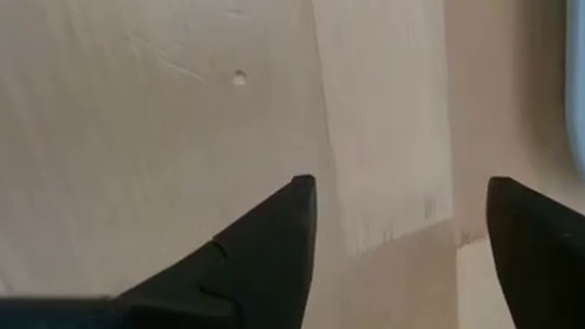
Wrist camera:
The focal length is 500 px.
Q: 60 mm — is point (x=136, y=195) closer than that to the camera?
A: no
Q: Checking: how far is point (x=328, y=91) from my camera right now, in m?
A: I'd estimate 0.148 m.
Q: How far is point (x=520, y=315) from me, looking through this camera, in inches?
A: That's 3.5 in.
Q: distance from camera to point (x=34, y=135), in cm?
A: That's 12.5 cm.
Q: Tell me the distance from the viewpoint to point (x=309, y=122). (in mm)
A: Close to 149 mm.
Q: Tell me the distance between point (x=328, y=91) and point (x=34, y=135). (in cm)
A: The distance is about 7.6 cm.
